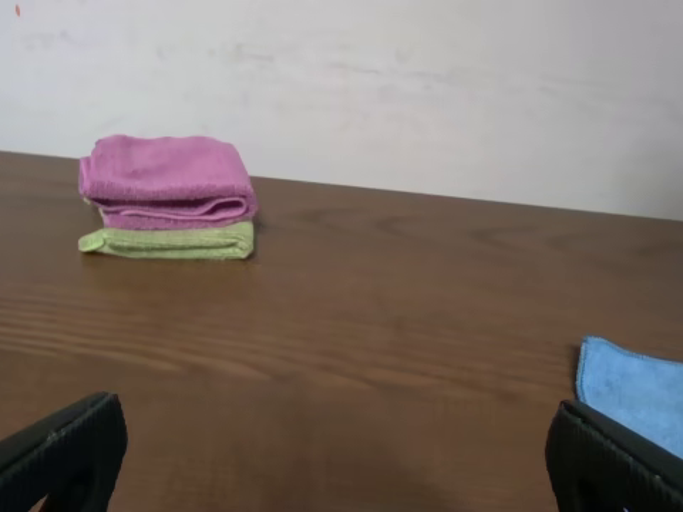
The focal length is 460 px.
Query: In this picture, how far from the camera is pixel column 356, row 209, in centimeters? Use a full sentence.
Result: Pixel column 356, row 209 lies at roughly 56.7 centimeters from the camera.
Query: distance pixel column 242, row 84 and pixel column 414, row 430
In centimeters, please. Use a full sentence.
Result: Measured in 3D, the distance from pixel column 242, row 84 to pixel column 414, row 430 is 45.9 centimeters.
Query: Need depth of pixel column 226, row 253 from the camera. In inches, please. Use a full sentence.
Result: From where the picture was taken, pixel column 226, row 253 is about 17.3 inches away.
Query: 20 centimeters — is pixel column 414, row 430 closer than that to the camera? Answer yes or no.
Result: No.
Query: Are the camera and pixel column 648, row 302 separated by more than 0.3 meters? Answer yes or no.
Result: Yes.
